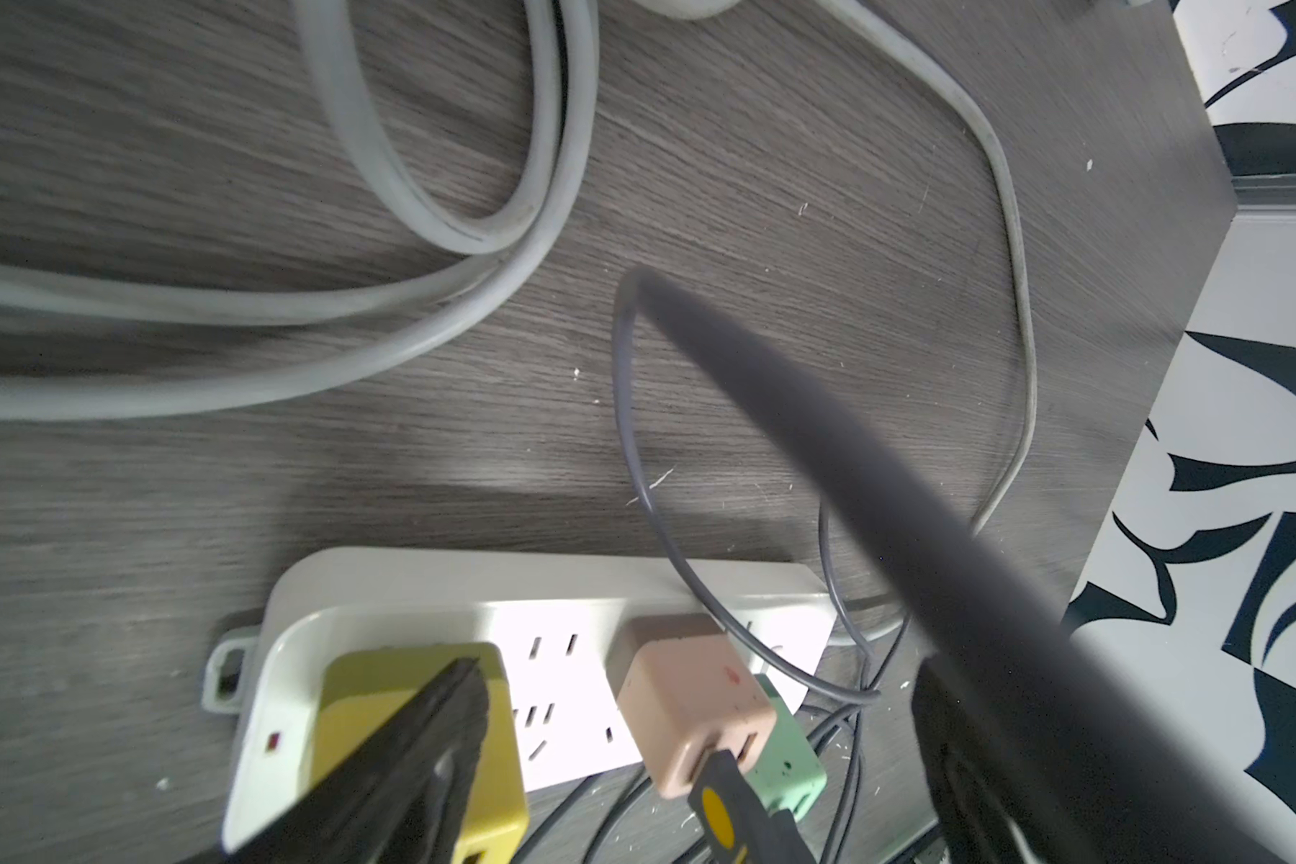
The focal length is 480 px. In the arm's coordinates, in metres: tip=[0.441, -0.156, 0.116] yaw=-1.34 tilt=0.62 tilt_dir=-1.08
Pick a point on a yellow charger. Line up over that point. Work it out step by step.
Yellow charger: pixel (373, 682)
Where the gripper would land: (540, 497)
Gap right in the picture ≈ -0.053 m
Gap up in the picture ≈ -0.013 m
Picture right, in the arm's axes = (cos(yaw), sin(yaw)) = (cos(-1.34), sin(-1.34)) = (0.229, -0.973)
Picture up, in the arm's axes = (-sin(yaw), cos(yaw)) = (0.973, 0.229)
Move = gap right × picture right + gap up × picture up = -0.053 × (0.229, -0.973) + (-0.013) × (0.973, 0.229) = (-0.025, 0.049) m
Goal = tip + move = (0.441, -0.156) + (-0.025, 0.049) = (0.416, -0.107) m
Distance to move = √((-0.025)² + 0.049²) = 0.055 m
Lined up before moving (within 0.02 m)? 0.055 ≥ 0.02, so no
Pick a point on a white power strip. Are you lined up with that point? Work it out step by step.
White power strip: pixel (551, 607)
Where the gripper would land: (540, 497)
Gap right in the picture ≈ -0.007 m (as if seen from straight overhead; perspective puts the point's pixel right of the landing spot)
Gap up in the picture ≈ -0.022 m
Picture right, in the arm's axes = (cos(yaw), sin(yaw)) = (cos(-1.34), sin(-1.34)) = (0.229, -0.973)
Picture up, in the arm's axes = (-sin(yaw), cos(yaw)) = (0.973, 0.229)
Move = gap right × picture right + gap up × picture up = -0.007 × (0.229, -0.973) + (-0.022) × (0.973, 0.229) = (-0.023, 0.002) m
Goal = tip + move = (0.441, -0.156) + (-0.023, 0.002) = (0.418, -0.154) m
Distance to move = √((-0.023)² + 0.002²) = 0.023 m
Lined up (within 0.02 m)? 0.023 ≥ 0.02, so no
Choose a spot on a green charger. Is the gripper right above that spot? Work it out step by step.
Green charger: pixel (786, 778)
Where the gripper would land: (540, 497)
Gap right in the picture ≈ 0.055 m
Gap up in the picture ≈ -0.089 m
Picture right, in the arm's axes = (cos(yaw), sin(yaw)) = (cos(-1.34), sin(-1.34)) = (0.229, -0.973)
Picture up, in the arm's axes = (-sin(yaw), cos(yaw)) = (0.973, 0.229)
Move = gap right × picture right + gap up × picture up = 0.055 × (0.229, -0.973) + (-0.089) × (0.973, 0.229) = (-0.074, -0.074) m
Goal = tip + move = (0.441, -0.156) + (-0.074, -0.074) = (0.367, -0.230) m
Distance to move = √((-0.074)² + (-0.074)²) = 0.105 m
Lined up (within 0.02 m)? 0.105 ≥ 0.02, so no
